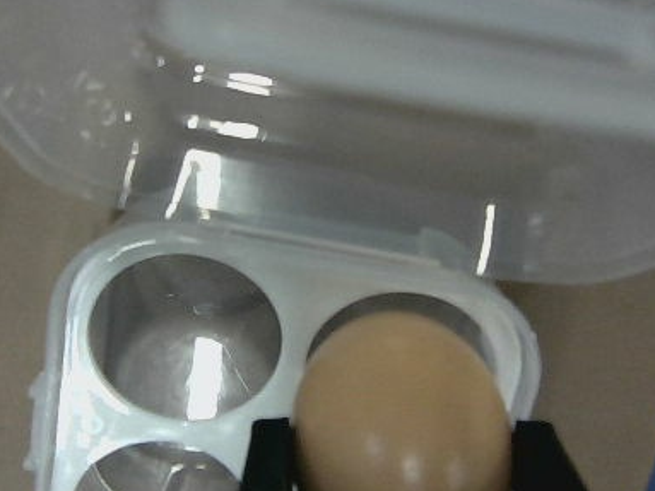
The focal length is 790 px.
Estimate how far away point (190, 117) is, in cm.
17.8
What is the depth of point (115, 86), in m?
0.178
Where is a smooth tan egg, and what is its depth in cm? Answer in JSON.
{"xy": [401, 425], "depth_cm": 13.7}
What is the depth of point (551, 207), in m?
0.188
